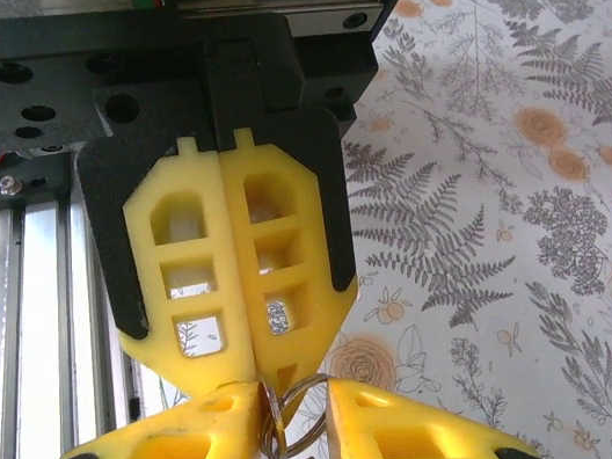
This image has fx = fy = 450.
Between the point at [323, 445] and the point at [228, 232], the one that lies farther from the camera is the point at [323, 445].
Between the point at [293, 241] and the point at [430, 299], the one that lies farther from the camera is the point at [430, 299].
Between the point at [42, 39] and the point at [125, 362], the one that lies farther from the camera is the point at [125, 362].
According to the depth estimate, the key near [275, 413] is 3.6 inches from the camera.
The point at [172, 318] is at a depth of 3.5 inches.
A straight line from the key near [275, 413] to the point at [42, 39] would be 3.3 inches long.
